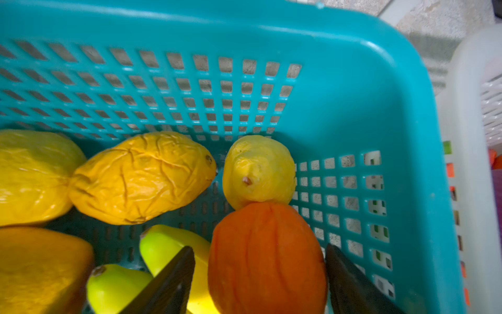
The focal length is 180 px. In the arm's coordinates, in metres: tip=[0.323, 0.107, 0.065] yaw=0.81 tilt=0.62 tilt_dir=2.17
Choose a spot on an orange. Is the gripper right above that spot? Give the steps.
Orange: at (266, 258)
Going straight down, the gripper lands at: (255, 255)
Error right in the picture ≈ 0.000 m
Error up in the picture ≈ 0.007 m
Picture right, in the arm's axes = (cos(yaw), sin(yaw)) = (cos(0.81), sin(0.81)) = (0.689, 0.724)
Picture up, in the arm's axes = (-sin(yaw), cos(yaw)) = (-0.724, 0.689)
Move = error right × picture right + error up × picture up = 0.000 × (0.689, 0.724) + 0.007 × (-0.724, 0.689) = (-0.005, 0.005) m
Goal = tip + move = (0.323, 0.107) + (-0.005, 0.005) = (0.318, 0.112) m
Length of the move = √((-0.005)² + 0.005²) = 0.007 m
Lined up (within 0.02 m)? 0.007 < 0.02, so yes
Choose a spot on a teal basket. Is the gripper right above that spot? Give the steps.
Teal basket: at (380, 81)
Going straight down, the gripper lands at: (255, 255)
Error right in the picture ≈ 0.049 m
Error up in the picture ≈ 0.075 m
Picture right, in the arm's axes = (cos(yaw), sin(yaw)) = (cos(0.81), sin(0.81)) = (0.689, 0.724)
Picture up, in the arm's axes = (-sin(yaw), cos(yaw)) = (-0.724, 0.689)
Move = error right × picture right + error up × picture up = 0.049 × (0.689, 0.724) + 0.075 × (-0.724, 0.689) = (-0.021, 0.087) m
Goal = tip + move = (0.323, 0.107) + (-0.021, 0.087) = (0.302, 0.194) m
Length of the move = √((-0.021)² + 0.087²) = 0.089 m
Lined up (within 0.02 m)? 0.089 ≥ 0.02, so no
